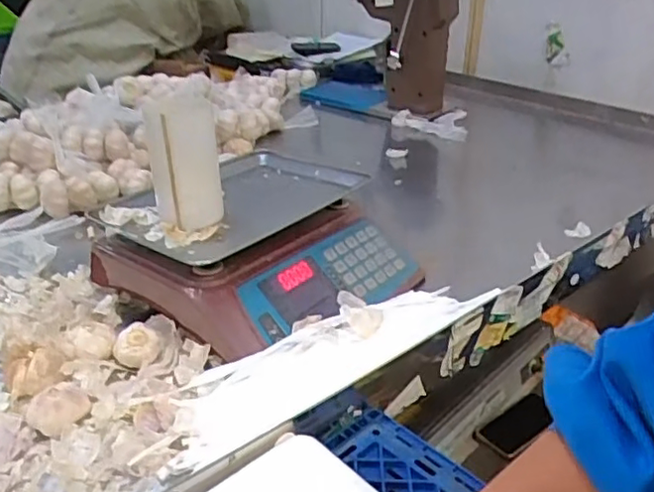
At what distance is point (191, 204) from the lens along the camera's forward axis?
2.523 ft

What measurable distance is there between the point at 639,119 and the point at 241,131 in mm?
899

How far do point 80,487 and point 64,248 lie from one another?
54.4cm

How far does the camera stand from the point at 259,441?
0.57m

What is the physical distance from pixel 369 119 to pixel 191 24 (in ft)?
3.98

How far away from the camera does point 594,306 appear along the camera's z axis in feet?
4.99

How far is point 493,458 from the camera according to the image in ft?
3.43

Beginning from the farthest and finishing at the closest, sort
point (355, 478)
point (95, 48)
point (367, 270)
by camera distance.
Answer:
point (95, 48) > point (367, 270) > point (355, 478)

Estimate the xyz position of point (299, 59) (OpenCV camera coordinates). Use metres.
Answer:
(-0.089, -0.612, 2.068)

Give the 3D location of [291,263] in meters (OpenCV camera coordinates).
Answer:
(-0.042, 0.021, 0.758)

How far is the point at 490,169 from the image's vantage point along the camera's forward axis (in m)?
1.35

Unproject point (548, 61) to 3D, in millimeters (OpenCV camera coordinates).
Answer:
(549, -456, 1566)

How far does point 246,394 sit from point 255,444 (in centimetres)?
7.3

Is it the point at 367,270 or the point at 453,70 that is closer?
the point at 367,270

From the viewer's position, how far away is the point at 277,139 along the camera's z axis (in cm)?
143.5

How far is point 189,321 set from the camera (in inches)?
28.08

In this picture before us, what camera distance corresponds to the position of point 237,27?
2752 millimetres

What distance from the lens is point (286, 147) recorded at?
1.45 metres

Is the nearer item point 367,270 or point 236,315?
point 236,315

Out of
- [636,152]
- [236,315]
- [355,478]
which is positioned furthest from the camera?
[636,152]

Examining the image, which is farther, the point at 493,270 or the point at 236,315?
the point at 493,270

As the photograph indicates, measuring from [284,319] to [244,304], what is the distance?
0.05 meters

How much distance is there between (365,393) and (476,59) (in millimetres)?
1157
